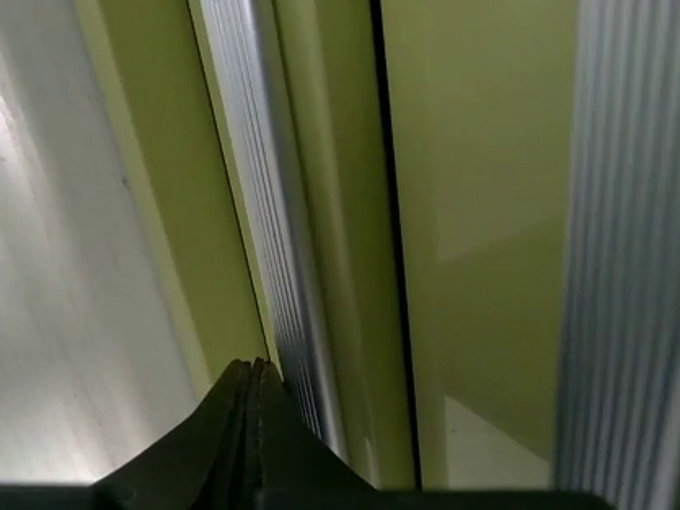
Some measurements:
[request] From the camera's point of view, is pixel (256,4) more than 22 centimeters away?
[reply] No.
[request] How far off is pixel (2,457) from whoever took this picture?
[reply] 16.0 centimeters.
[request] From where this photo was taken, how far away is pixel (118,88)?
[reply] 14.0 centimeters.
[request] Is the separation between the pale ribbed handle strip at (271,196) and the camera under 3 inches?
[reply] No.
